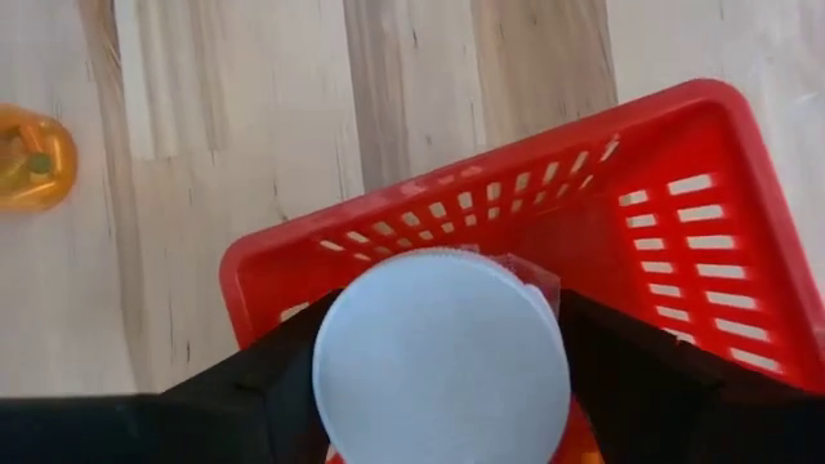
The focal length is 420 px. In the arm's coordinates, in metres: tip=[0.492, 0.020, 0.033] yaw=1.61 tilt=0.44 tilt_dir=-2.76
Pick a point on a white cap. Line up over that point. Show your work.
White cap: at (440, 361)
Spot straight below the gripper: (460, 303)
Error right in the image ≈ -0.001 m
Error up in the image ≈ -0.006 m
Image right, in the arm's axes = (cos(yaw), sin(yaw)) = (cos(1.61), sin(1.61)) = (-0.039, 0.999)
Image up, in the arm's axes = (-sin(yaw), cos(yaw)) = (-0.999, -0.039)
Move = error right × image right + error up × image up = -0.001 × (-0.039, 0.999) + (-0.006) × (-0.999, -0.039) = (0.006, -0.001) m
Target = tip + move = (0.492, 0.020) + (0.006, -0.001) = (0.498, 0.019) m
Length of the move = √(0.006² + (-0.001)²) = 0.006 m
Lined up before moving (within 0.02 m)? 0.006 < 0.02, so yes
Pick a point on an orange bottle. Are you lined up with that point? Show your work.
Orange bottle: at (31, 157)
Spot straight below the gripper: (460, 303)
Error right in the image ≈ -0.153 m
Error up in the image ≈ 0.047 m
Image right, in the arm's axes = (cos(yaw), sin(yaw)) = (cos(1.61), sin(1.61)) = (-0.039, 0.999)
Image up, in the arm's axes = (-sin(yaw), cos(yaw)) = (-0.999, -0.039)
Move = error right × image right + error up × image up = -0.153 × (-0.039, 0.999) + 0.047 × (-0.999, -0.039) = (-0.041, -0.155) m
Target = tip + move = (0.492, 0.020) + (-0.041, -0.155) = (0.451, -0.135) m
Length of the move = √((-0.041)² + (-0.155)²) = 0.160 m
Lined up (within 0.02 m)? 0.160 ≥ 0.02, so no
